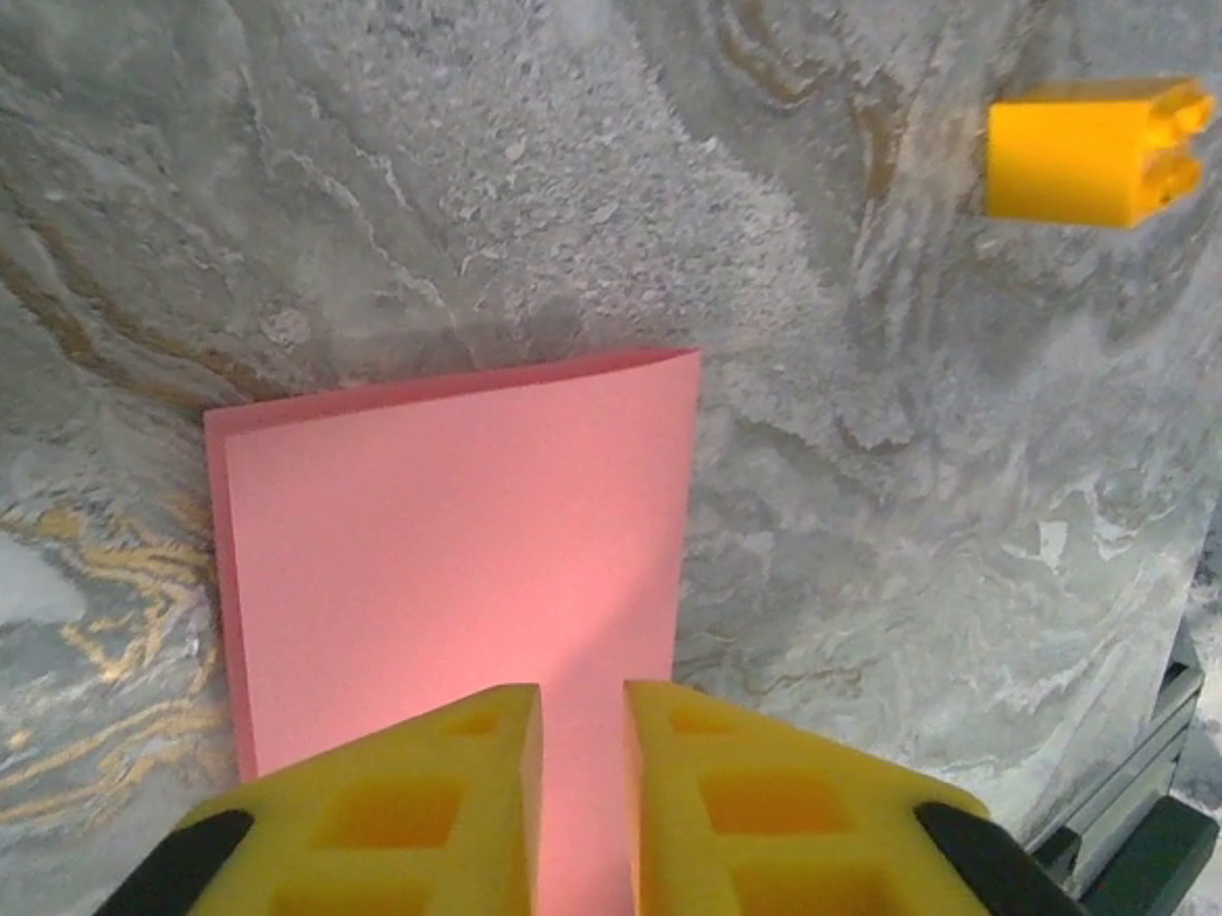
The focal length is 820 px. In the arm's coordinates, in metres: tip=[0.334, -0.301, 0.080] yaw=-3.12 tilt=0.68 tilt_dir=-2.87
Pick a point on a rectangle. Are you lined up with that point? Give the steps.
Rectangle: at (454, 533)
Going straight down, the gripper lands at: (373, 555)
Offset right in the picture: about 0.015 m
Offset up in the picture: about 0.000 m
Picture right, in the arm's axes = (cos(yaw), sin(yaw)) = (cos(-3.12), sin(-3.12)) = (-1.000, -0.022)
Picture up, in the arm's axes = (-sin(yaw), cos(yaw)) = (0.022, -1.000)
Move = offset right * picture right + offset up * picture up = 0.015 * (-1.000, -0.022) + 0.000 * (0.022, -1.000) = (-0.015, 0.000) m
Target = tip + move = (0.334, -0.301) + (-0.015, 0.000) = (0.319, -0.301) m
Length of the move = sqrt((-0.015)^2 + 0.000^2) = 0.015 m
Lined up (within 0.02 m)? 0.015 < 0.02, so yes
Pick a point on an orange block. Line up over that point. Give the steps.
Orange block: at (1098, 153)
Going straight down, the gripper lands at: (373, 555)
Offset right in the picture: about 0.189 m
Offset up in the picture: about 0.065 m
Picture right, in the arm's axes = (cos(yaw), sin(yaw)) = (cos(-3.12), sin(-3.12)) = (-1.000, -0.022)
Picture up, in the arm's axes = (-sin(yaw), cos(yaw)) = (0.022, -1.000)
Move = offset right * picture right + offset up * picture up = 0.189 * (-1.000, -0.022) + 0.065 * (0.022, -1.000) = (-0.188, -0.069) m
Target = tip + move = (0.334, -0.301) + (-0.188, -0.069) = (0.146, -0.370) m
Length of the move = sqrt((-0.188)^2 + (-0.069)^2) = 0.200 m
Already lined up (within 0.02 m)? 0.200 >= 0.02, so no
